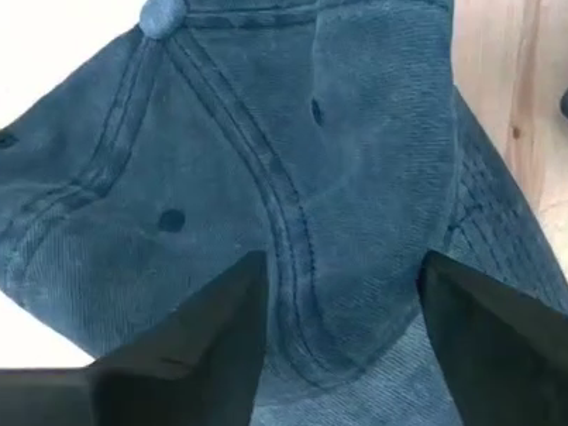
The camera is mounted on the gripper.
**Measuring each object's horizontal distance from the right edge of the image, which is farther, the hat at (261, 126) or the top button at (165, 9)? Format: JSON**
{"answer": "the top button"}

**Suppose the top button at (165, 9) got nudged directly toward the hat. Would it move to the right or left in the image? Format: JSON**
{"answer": "right"}

